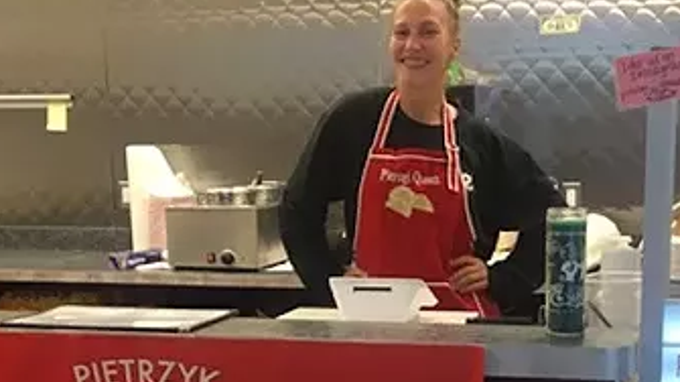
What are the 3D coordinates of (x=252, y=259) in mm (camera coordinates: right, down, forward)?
(-294, 230, 3896)

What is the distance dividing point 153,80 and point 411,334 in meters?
2.90

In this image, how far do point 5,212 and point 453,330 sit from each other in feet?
10.9

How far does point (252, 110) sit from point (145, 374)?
2.59 meters

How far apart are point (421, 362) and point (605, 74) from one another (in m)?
2.46

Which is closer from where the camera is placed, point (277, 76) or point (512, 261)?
point (512, 261)

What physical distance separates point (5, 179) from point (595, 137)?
2.47 m

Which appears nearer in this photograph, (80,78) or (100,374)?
(100,374)

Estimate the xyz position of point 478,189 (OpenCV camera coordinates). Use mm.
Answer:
(364, -3, 3014)

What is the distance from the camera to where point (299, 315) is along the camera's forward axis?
233cm

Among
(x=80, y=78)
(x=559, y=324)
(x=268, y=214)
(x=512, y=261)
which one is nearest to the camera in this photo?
(x=559, y=324)

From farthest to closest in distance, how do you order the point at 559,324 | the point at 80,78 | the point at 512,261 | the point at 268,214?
the point at 80,78, the point at 268,214, the point at 512,261, the point at 559,324

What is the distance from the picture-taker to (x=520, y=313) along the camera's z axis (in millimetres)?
2996

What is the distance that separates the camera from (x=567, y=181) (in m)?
4.16

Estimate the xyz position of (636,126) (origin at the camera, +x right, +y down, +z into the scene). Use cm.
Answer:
(107, -23, 411)

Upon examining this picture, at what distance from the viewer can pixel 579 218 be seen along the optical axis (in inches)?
74.4

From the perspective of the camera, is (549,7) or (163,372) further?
(549,7)

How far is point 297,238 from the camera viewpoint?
3037 mm

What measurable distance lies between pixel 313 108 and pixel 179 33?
63 cm

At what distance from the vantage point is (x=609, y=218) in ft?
13.5

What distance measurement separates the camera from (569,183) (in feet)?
13.6

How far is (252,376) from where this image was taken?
6.58 feet

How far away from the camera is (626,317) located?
2.18 metres
